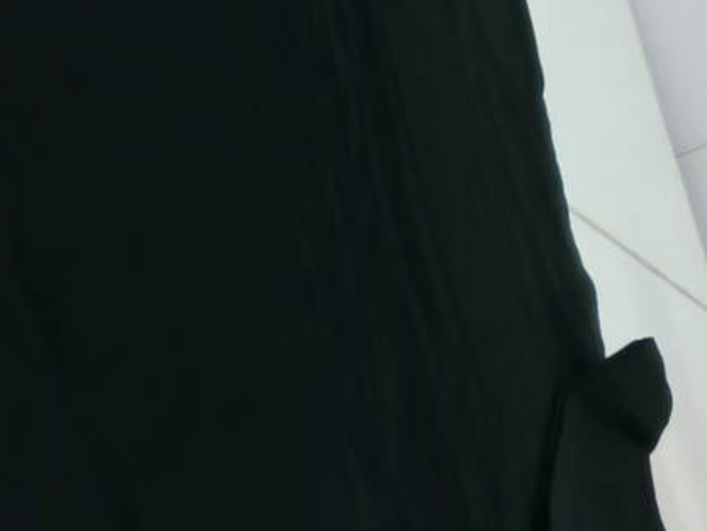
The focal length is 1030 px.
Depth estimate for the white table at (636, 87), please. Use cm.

95.2 cm

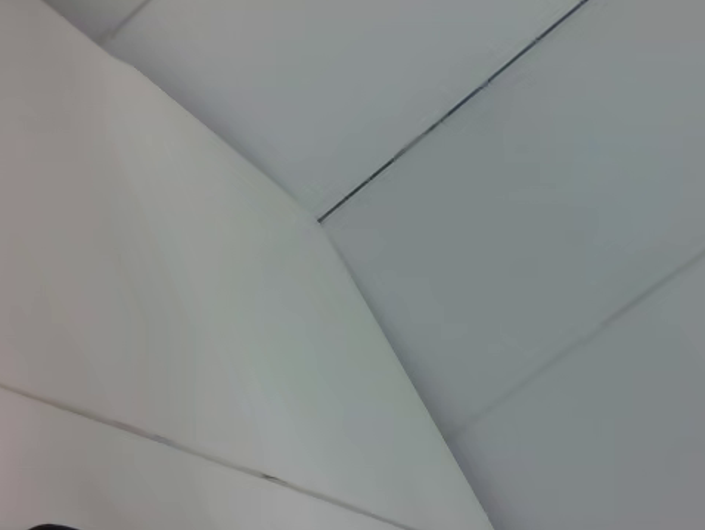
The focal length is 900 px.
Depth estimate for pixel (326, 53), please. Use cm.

109.3 cm

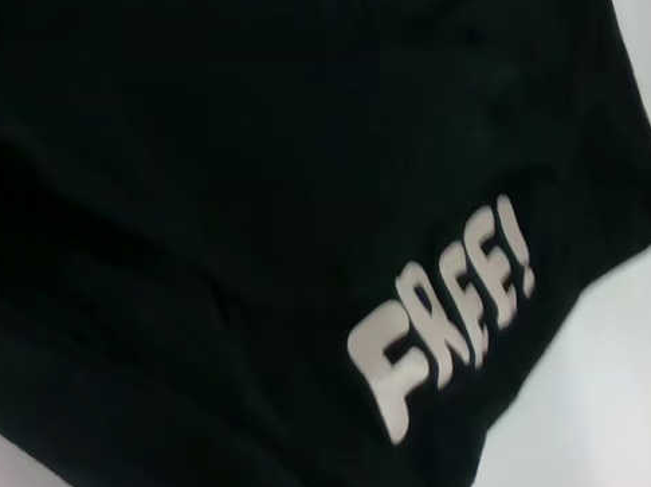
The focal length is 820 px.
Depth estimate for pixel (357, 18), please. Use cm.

33.4 cm

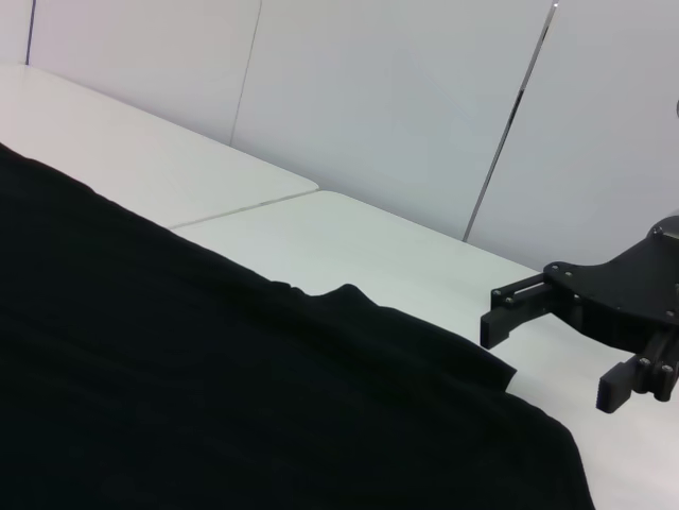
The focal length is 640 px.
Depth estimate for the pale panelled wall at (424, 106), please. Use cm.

80.8 cm

